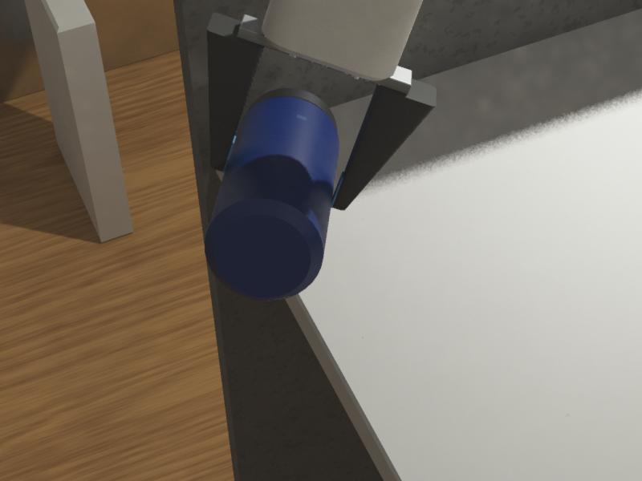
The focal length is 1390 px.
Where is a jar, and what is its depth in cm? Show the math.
Pixel: (275, 197)
Opposite edges: (221, 183), (331, 205)
Size in pixels = sqrt((331 - 221)^2 + (205 - 183)^2) = 112 px
True size: about 5.9 cm
Depth = focal length * true size / size in pixels = 1390 * 5.9 / 112 = 73.2 cm
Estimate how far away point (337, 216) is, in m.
0.922
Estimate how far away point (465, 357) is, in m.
0.845
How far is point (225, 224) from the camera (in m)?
0.702
